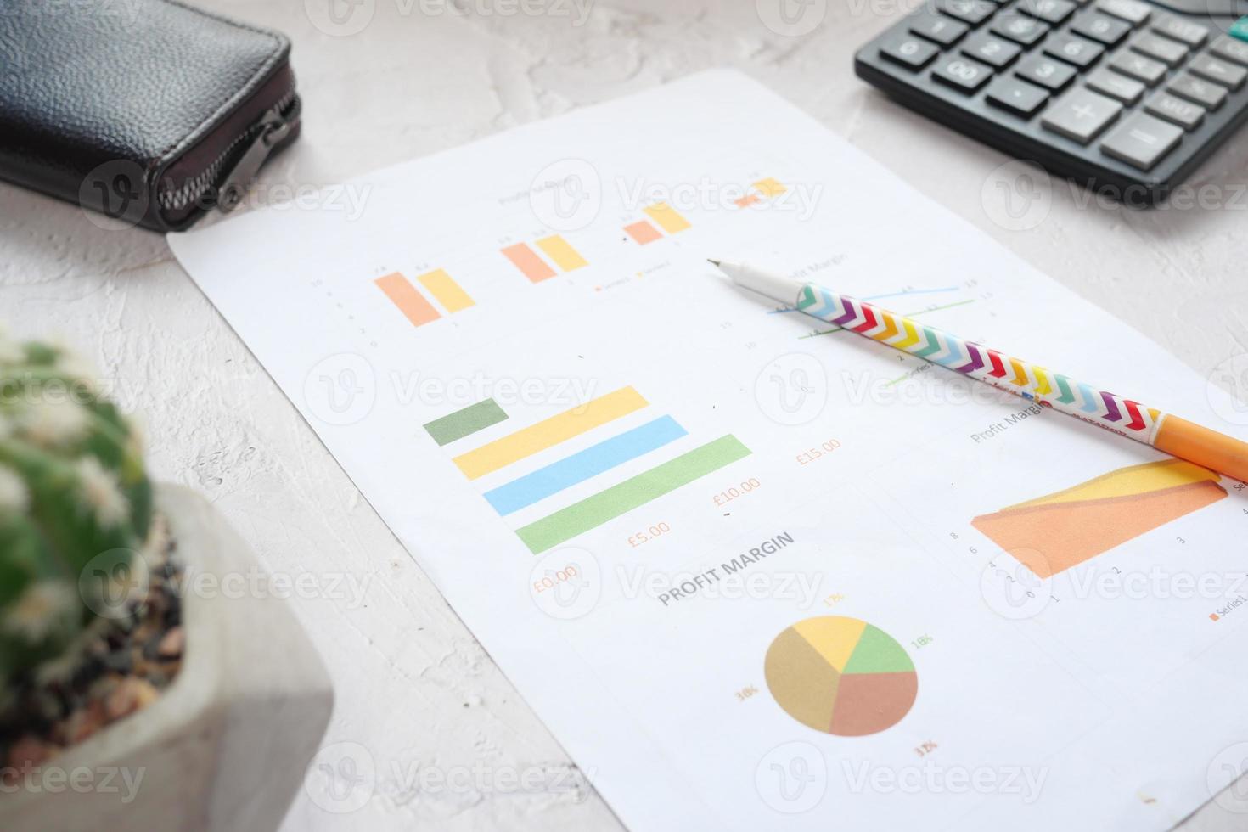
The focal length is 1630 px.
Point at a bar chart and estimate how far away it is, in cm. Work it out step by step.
Position in the image: (576, 462)
Edges: (454, 464), (749, 454)
Size in the image = sqrt((749 - 454)**2 + (464 - 454)**2) = 295 px
Actual size ~ 7.2 cm
Depth = focal length * actual size / size in the image = 1630 * 7.2 / 295 = 39.8 cm
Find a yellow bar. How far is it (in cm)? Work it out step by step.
Position in the image: (551, 432)
Edges: (461, 469), (640, 395)
Size in the image = sqrt((640 - 461)**2 + (469 - 395)**2) = 194 px
Actual size ~ 4.9 cm
Depth = focal length * actual size / size in the image = 1630 * 4.9 / 194 = 41.2 cm
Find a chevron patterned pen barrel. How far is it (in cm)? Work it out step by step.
Position in the image: (982, 363)
Edges: (801, 294), (1157, 428)
Size in the image = sqrt((1157 - 801)**2 + (428 - 294)**2) = 380 px
Actual size ~ 9.9 cm
Depth = focal length * actual size / size in the image = 1630 * 9.9 / 380 = 42.5 cm
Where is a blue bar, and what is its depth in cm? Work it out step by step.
Position in the image: (583, 464)
Edges: (491, 504), (677, 424)
Size in the image = sqrt((677 - 491)**2 + (504 - 424)**2) = 202 px
Actual size ~ 5.0 cm
Depth = focal length * actual size / size in the image = 1630 * 5.0 / 202 = 40.3 cm
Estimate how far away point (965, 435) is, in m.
0.409
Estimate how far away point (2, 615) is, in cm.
26.5
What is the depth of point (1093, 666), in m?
0.361
